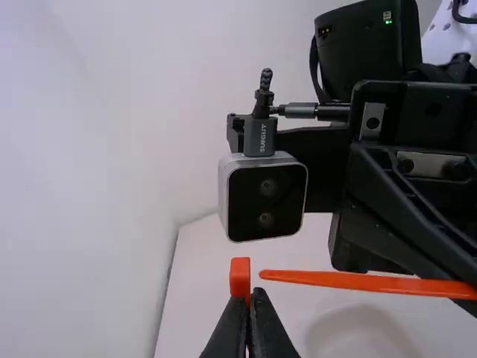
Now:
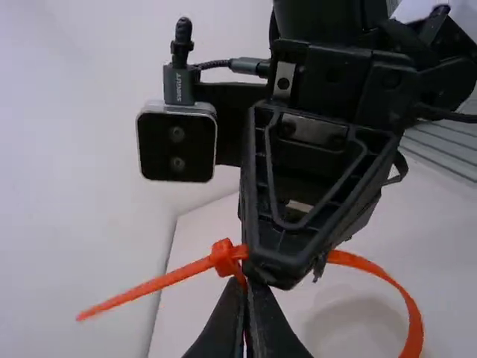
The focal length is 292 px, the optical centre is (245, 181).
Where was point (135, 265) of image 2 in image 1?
[140, 275]
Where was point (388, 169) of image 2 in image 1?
moved
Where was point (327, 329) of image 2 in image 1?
[327, 335]
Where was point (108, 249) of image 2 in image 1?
[116, 258]
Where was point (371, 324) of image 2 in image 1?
[368, 330]
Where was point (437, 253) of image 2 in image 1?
hidden
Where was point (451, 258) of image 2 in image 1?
hidden
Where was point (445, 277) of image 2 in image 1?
hidden
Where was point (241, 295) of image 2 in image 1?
on the gripper
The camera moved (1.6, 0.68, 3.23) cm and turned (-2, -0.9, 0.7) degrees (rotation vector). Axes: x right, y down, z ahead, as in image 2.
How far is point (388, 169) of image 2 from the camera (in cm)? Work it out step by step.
Match in image 1: it moved, so can't triangulate
Depth ≈ 12.2 cm
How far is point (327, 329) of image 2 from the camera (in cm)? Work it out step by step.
Match in image 1: (327, 335)
Lens distortion: small
Corrected for the turn = (327, 335) rotated by (2, 0.9, -0.7) degrees = (332, 322)
Parallax in y = 322 − 329 = -7 px, too small to triangulate
Depth ≈ 41.1 cm
